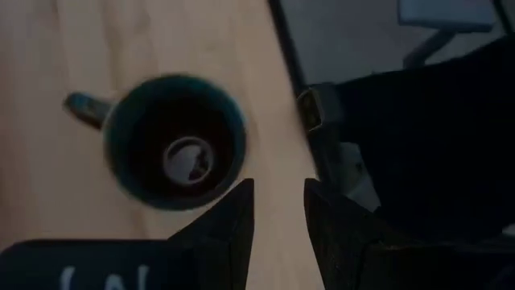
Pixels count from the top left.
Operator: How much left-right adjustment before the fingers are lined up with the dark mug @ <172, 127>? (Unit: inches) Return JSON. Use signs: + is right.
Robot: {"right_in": -3.6}
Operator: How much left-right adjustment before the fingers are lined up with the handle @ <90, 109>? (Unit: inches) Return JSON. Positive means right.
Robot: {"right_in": -5.3}
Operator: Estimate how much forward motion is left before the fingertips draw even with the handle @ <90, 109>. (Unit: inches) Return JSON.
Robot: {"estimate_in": 3.5}
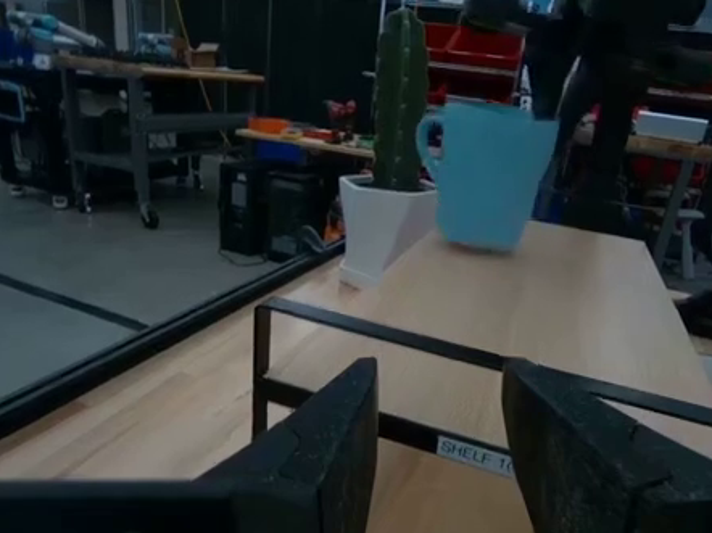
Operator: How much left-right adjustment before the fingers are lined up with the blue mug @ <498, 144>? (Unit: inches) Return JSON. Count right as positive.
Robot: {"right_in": 2.4}
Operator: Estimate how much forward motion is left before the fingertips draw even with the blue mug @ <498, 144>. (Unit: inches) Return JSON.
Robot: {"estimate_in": 11.9}
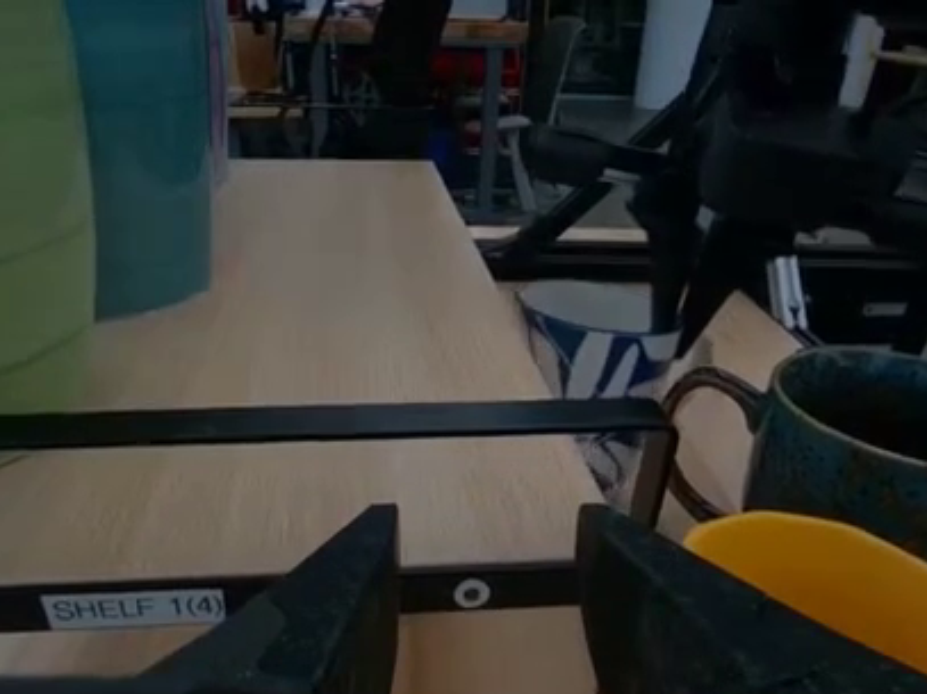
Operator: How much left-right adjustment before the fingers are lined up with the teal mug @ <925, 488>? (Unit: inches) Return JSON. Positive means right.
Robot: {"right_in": 6.2}
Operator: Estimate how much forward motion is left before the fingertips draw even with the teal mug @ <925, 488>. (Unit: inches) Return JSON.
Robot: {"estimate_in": 5.1}
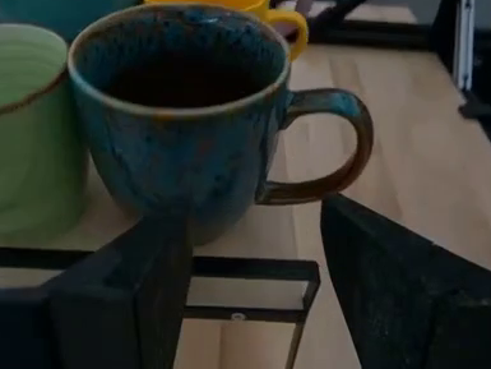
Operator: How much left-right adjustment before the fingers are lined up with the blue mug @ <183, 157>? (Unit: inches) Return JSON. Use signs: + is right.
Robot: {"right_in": -1.1}
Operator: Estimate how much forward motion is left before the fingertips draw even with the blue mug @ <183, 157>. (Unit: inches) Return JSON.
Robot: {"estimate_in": 2.2}
